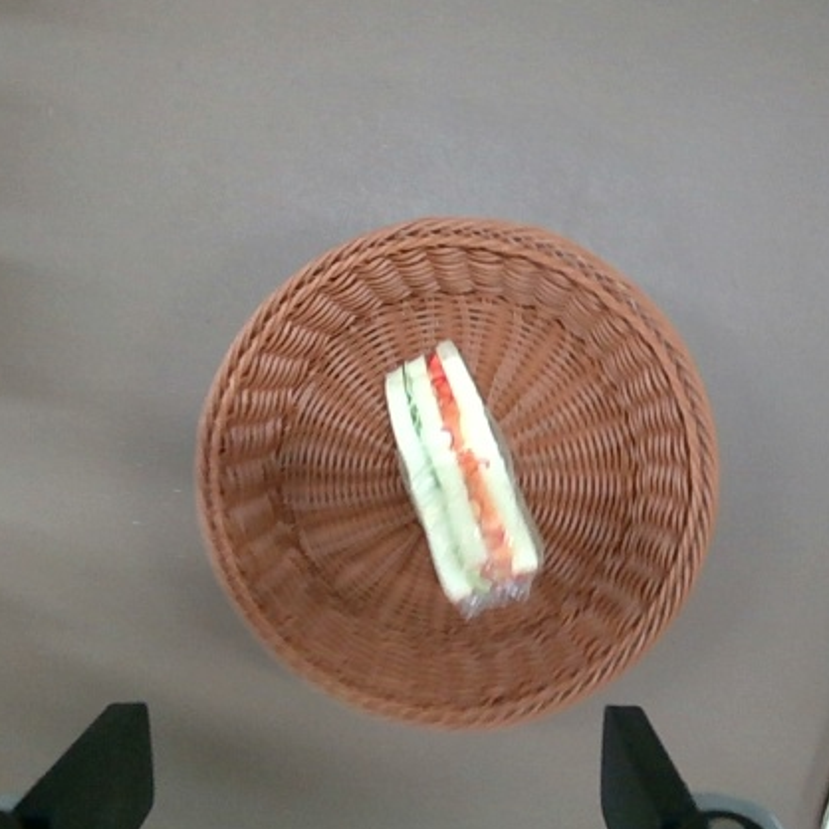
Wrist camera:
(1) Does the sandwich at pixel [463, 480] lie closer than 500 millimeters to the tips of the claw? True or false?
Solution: true
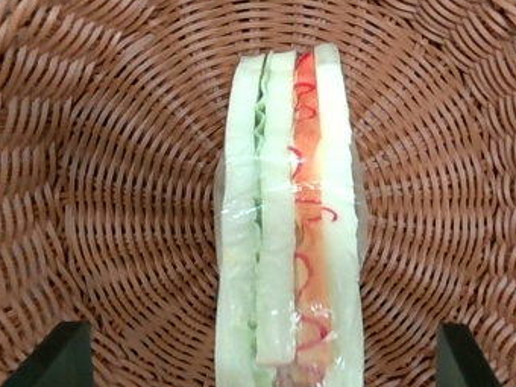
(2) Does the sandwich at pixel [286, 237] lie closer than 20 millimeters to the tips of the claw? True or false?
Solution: false
